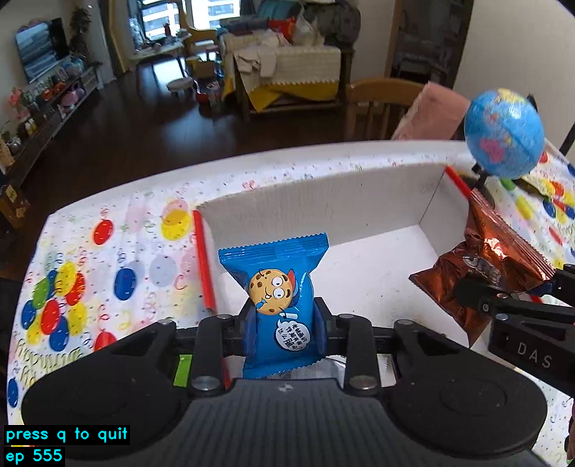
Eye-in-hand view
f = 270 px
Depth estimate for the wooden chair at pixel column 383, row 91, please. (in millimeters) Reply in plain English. From the lens, the wooden chair at pixel column 383, row 91 is about 658 mm away.
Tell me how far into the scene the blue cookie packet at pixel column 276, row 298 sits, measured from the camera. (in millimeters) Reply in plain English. The blue cookie packet at pixel column 276, row 298 appears at a camera distance of 138 mm.
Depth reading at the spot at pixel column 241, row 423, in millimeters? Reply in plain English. Judging by eye, the spot at pixel column 241, row 423 is 46 mm from the camera.
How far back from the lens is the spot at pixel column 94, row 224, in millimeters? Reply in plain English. Looking through the camera, the spot at pixel column 94, row 224 is about 353 mm away.
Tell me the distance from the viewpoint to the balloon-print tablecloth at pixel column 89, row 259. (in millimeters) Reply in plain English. The range from the camera to the balloon-print tablecloth at pixel column 89, row 259 is 314 mm.
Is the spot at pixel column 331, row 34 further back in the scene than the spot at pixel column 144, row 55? nope
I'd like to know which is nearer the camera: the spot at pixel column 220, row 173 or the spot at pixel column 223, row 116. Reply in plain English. The spot at pixel column 220, row 173 and the spot at pixel column 223, row 116 differ in depth, and the closer of them is the spot at pixel column 220, row 173.
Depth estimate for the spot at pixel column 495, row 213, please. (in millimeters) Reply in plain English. The distance between the lens and the spot at pixel column 495, row 213 is 147 mm.
